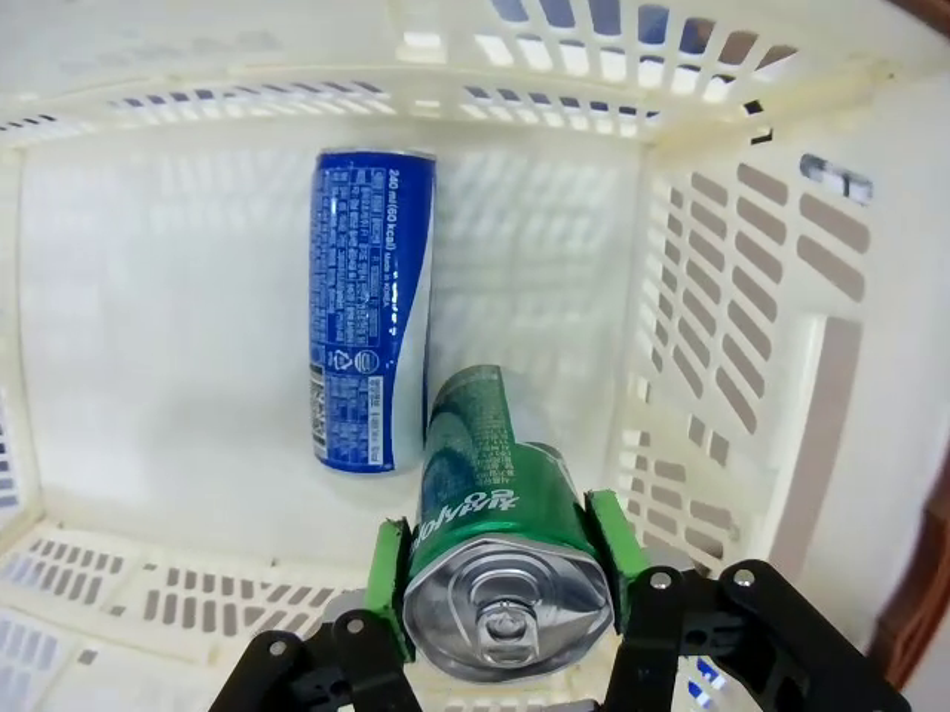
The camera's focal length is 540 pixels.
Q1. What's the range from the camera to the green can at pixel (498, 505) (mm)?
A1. 117 millimeters.

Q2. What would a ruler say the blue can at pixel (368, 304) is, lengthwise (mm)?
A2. 128 millimeters.

